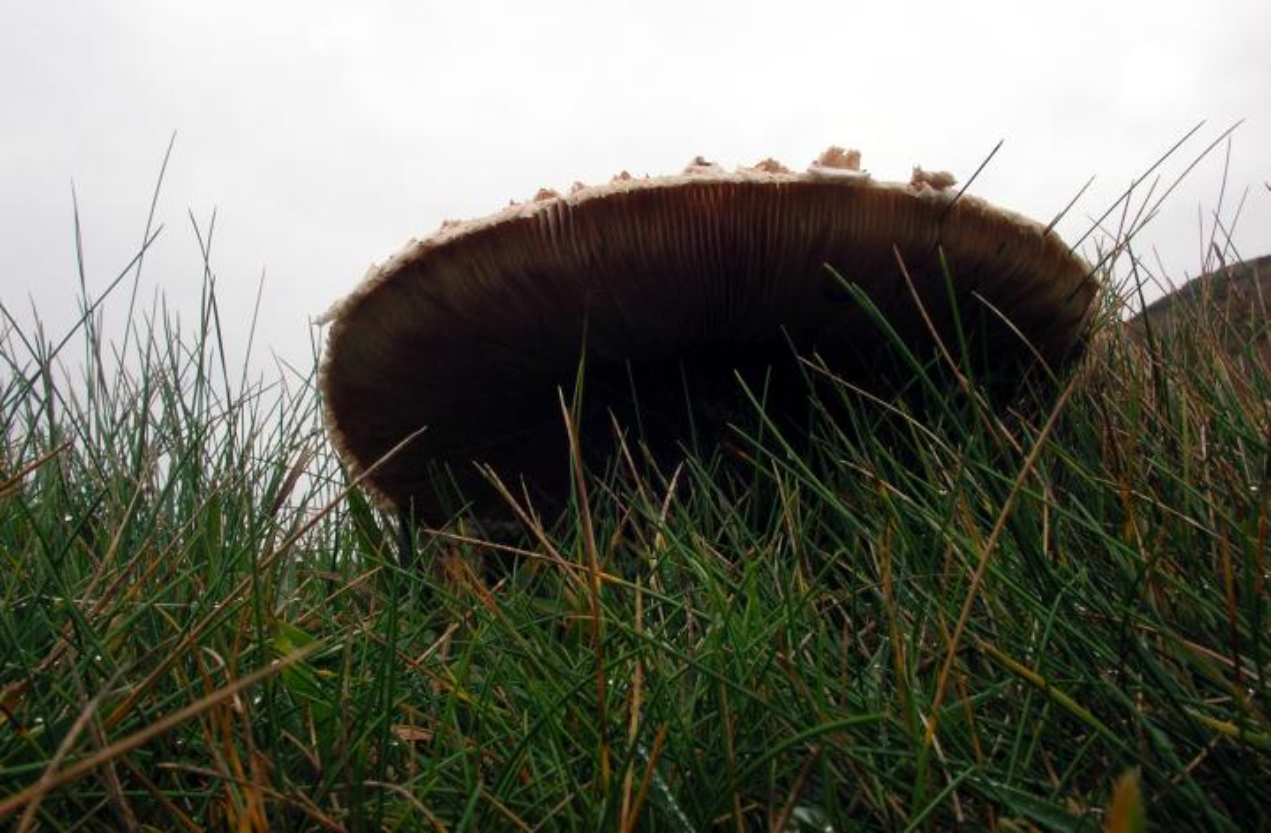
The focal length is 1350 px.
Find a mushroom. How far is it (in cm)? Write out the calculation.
Pixel: (666, 313)
Endpoints: (322, 387), (1052, 233)
Apparent span = √((1052 − 322)² + (387 − 233)²) = 746 px
Physical span ≈ 19.0 cm
Distance from the camera = focal length × physical span / apparent span = 1350 × 19.0 / 746 = 34.4 cm
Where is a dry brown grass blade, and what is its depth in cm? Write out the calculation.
Pixel: (592, 577)
Endpoints: (560, 390), (606, 789)
Apparent span = √((606 − 560)² + (789 − 390)²) = 402 px
Physical span ≈ 5.9 cm
Distance from the camera = focal length × physical span / apparent span = 1350 × 5.9 / 402 = 19.8 cm
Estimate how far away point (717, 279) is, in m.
0.33
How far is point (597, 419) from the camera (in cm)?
40.5
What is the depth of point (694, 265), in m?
0.33
